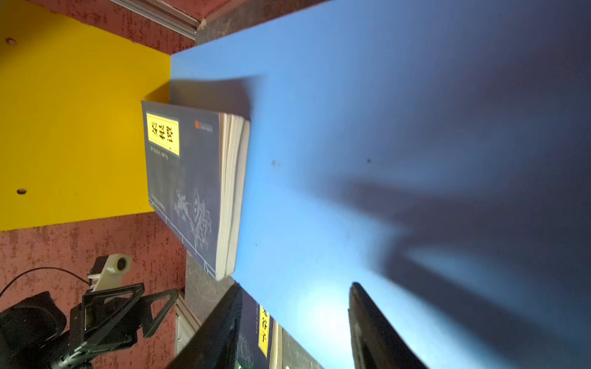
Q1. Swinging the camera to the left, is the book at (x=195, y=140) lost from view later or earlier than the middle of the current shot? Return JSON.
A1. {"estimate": "later"}

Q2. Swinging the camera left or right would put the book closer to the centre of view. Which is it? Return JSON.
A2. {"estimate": "left"}

